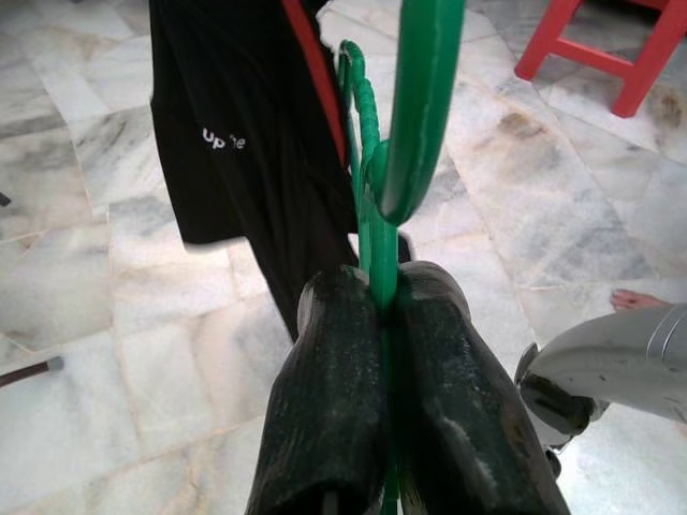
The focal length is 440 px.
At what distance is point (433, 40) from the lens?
0.054 meters

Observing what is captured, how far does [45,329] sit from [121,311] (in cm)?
16.3

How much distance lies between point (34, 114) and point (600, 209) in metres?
1.545

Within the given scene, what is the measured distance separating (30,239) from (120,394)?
47.0 centimetres

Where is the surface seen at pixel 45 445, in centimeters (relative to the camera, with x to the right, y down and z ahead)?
(-59.2, 36.6, 81.8)

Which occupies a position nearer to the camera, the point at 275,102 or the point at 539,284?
the point at 275,102

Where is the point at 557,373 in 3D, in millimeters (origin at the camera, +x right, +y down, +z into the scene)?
(187, 108, 393)

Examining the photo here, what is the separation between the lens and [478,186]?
43.02 inches

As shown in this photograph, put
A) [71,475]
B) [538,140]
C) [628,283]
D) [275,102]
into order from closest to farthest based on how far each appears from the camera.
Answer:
[275,102] → [71,475] → [628,283] → [538,140]

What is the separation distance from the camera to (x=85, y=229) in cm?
102.7

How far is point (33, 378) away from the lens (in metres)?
0.870

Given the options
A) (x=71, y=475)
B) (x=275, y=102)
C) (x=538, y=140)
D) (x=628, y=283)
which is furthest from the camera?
(x=538, y=140)

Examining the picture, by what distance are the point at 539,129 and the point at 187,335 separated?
1.038m

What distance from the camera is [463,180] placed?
1.101m

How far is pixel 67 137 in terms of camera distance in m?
1.162

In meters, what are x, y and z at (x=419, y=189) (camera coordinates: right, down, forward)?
(0.010, -0.010, 0.062)

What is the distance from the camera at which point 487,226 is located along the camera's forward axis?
1.041m

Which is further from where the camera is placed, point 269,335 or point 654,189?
point 654,189

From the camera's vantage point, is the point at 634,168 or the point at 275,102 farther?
the point at 634,168

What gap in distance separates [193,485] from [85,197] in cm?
74.0

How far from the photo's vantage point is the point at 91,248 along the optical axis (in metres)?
1.004

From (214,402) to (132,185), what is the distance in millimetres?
598

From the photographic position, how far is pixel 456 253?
1009 millimetres
